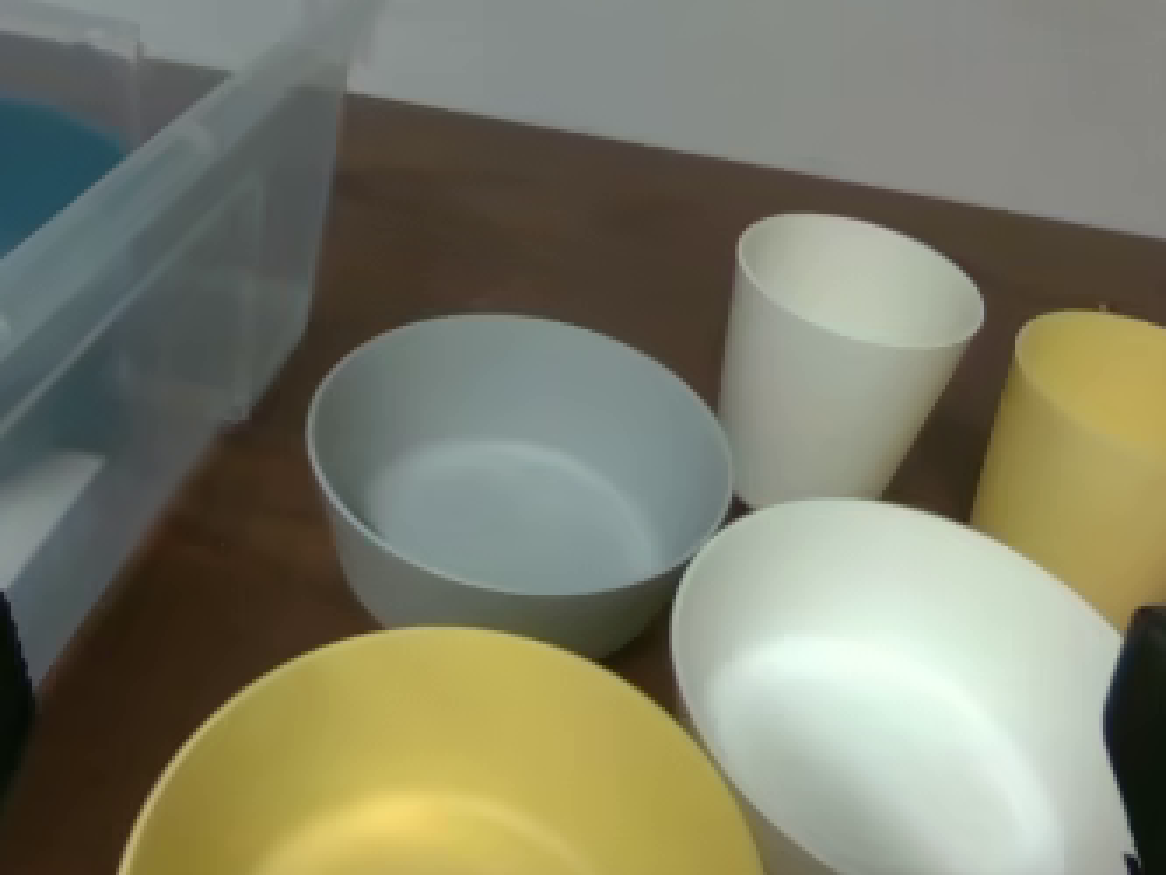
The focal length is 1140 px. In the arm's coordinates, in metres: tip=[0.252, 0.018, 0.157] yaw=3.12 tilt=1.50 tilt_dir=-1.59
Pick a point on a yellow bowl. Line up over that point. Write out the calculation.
Yellow bowl: at (439, 771)
Where the gripper would land: below the picture
Offset right in the picture ~ -0.012 m
Offset up in the picture ~ 0.108 m
Picture right, in the arm's axes = (cos(yaw), sin(yaw)) = (cos(3.12), sin(3.12)) = (-1.000, 0.022)
Picture up, in the arm's axes = (-sin(yaw), cos(yaw)) = (-0.022, -1.000)
Move = offset right * picture right + offset up * picture up = -0.012 * (-1.000, 0.022) + 0.108 * (-0.022, -1.000) = (0.010, -0.108) m
Goal = tip + move = (0.252, 0.018) + (0.010, -0.108) = (0.262, -0.090) m
Length of the move = sqrt(0.010**2 + (-0.108)**2) = 0.108 m
Lined up to begin with (within 0.02 m)? 0.108 >= 0.02, so no
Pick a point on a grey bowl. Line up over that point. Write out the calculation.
Grey bowl: at (516, 449)
Where the gripper would land: below the picture
Offset right in the picture ~ 0.001 m
Offset up in the picture ~ 0.238 m
Picture right, in the arm's axes = (cos(yaw), sin(yaw)) = (cos(3.12), sin(3.12)) = (-1.000, 0.022)
Picture up, in the arm's axes = (-sin(yaw), cos(yaw)) = (-0.022, -1.000)
Move = offset right * picture right + offset up * picture up = 0.001 * (-1.000, 0.022) + 0.238 * (-0.022, -1.000) = (-0.006, -0.238) m
Goal = tip + move = (0.252, 0.018) + (-0.006, -0.238) = (0.246, -0.220) m
Length of the move = sqrt((-0.006)**2 + (-0.238)**2) = 0.238 m
Lined up to begin with (within 0.02 m)? 0.238 >= 0.02, so no
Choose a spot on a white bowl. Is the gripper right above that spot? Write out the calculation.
White bowl: at (891, 652)
Where the gripper would land: below the picture
Offset right in the picture ~ 0.110 m
Offset up in the picture ~ 0.162 m
Picture right, in the arm's axes = (cos(yaw), sin(yaw)) = (cos(3.12), sin(3.12)) = (-1.000, 0.022)
Picture up, in the arm's axes = (-sin(yaw), cos(yaw)) = (-0.022, -1.000)
Move = offset right * picture right + offset up * picture up = 0.110 * (-1.000, 0.022) + 0.162 * (-0.022, -1.000) = (-0.114, -0.160) m
Goal = tip + move = (0.252, 0.018) + (-0.114, -0.160) = (0.138, -0.142) m
Length of the move = sqrt((-0.114)**2 + (-0.160)**2) = 0.196 m
Lined up (within 0.02 m)? 0.196 >= 0.02, so no
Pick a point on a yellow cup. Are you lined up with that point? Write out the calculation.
Yellow cup: at (1139, 502)
Where the gripper would land: below the picture
Offset right in the picture ~ 0.164 m
Offset up in the picture ~ 0.168 m
Picture right, in the arm's axes = (cos(yaw), sin(yaw)) = (cos(3.12), sin(3.12)) = (-1.000, 0.022)
Picture up, in the arm's axes = (-sin(yaw), cos(yaw)) = (-0.022, -1.000)
Move = offset right * picture right + offset up * picture up = 0.164 * (-1.000, 0.022) + 0.168 * (-0.022, -1.000) = (-0.168, -0.164) m
Goal = tip + move = (0.252, 0.018) + (-0.168, -0.164) = (0.084, -0.146) m
Length of the move = sqrt((-0.168)**2 + (-0.164)**2) = 0.235 m
Lined up (within 0.02 m)? 0.235 >= 0.02, so no
